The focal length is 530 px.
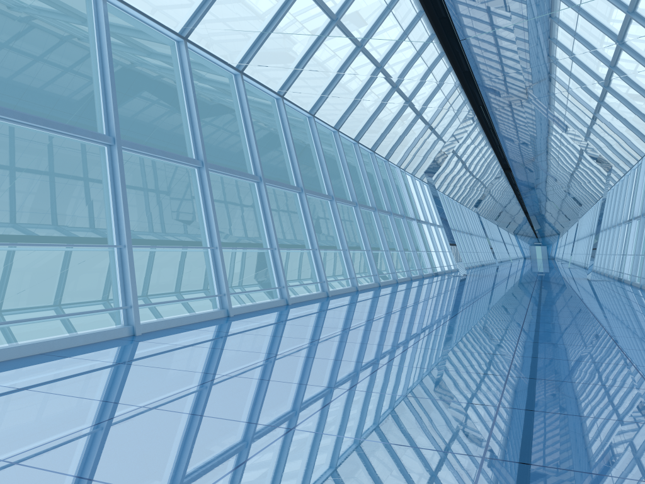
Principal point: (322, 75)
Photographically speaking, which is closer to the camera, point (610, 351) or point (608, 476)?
point (608, 476)

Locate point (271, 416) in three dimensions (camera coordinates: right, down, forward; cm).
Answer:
(-30, 200, 312)

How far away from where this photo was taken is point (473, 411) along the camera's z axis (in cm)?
330

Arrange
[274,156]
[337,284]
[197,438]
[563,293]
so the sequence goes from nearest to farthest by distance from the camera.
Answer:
[197,438], [563,293], [337,284], [274,156]

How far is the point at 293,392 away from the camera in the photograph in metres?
3.65

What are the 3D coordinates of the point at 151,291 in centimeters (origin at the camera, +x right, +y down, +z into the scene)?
(-1315, 1658, 4102)

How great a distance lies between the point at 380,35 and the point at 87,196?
4705 centimetres

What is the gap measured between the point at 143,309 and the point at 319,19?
41117 mm

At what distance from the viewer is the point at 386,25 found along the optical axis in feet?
22.4

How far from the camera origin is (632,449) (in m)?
2.70

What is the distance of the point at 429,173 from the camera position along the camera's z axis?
23.6 meters

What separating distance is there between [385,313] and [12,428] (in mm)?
6387

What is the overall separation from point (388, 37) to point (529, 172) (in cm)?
1397

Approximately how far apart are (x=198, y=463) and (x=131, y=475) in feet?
0.96

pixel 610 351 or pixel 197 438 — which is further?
pixel 610 351

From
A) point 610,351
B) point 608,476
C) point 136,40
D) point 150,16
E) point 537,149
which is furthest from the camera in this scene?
point 136,40

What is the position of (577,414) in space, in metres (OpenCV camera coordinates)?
(1.57, 2.08, 3.27)

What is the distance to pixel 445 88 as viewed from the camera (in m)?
9.24

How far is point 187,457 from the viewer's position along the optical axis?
8.20 ft

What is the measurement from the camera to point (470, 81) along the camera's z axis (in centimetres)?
902

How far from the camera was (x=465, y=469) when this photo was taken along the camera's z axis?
242 centimetres

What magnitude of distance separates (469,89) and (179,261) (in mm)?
35961
